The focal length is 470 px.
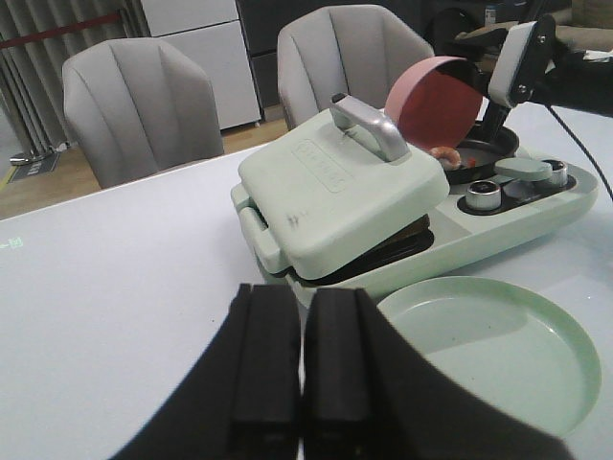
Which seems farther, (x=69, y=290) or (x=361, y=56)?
(x=361, y=56)

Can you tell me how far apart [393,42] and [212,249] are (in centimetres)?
100.7

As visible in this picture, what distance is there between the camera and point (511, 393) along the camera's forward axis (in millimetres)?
357

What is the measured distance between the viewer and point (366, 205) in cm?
41.5

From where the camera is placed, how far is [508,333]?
0.41 metres

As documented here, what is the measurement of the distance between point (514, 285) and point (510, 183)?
0.13 m

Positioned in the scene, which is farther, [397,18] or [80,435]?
[397,18]

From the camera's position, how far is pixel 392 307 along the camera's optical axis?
443mm

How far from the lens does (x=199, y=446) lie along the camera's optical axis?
0.06m

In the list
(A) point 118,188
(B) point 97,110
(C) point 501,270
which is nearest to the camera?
(C) point 501,270

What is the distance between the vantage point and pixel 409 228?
0.44 meters

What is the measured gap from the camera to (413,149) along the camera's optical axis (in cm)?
44.7

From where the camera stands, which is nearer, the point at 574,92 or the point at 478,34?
the point at 574,92

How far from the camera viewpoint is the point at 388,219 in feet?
1.35

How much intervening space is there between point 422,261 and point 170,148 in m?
1.44

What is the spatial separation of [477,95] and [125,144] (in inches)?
53.17

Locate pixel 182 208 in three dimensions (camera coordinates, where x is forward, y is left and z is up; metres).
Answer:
(0.750, 0.199, 0.000)

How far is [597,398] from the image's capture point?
0.33 metres

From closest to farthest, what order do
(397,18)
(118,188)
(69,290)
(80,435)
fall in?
(80,435) → (69,290) → (118,188) → (397,18)

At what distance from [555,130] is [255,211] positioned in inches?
20.91

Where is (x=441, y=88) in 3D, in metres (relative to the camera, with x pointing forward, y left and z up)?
(0.546, -0.155, 0.139)

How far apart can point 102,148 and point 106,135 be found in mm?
49

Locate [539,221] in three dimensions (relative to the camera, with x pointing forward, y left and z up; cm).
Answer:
(47.5, -23.3, -1.3)
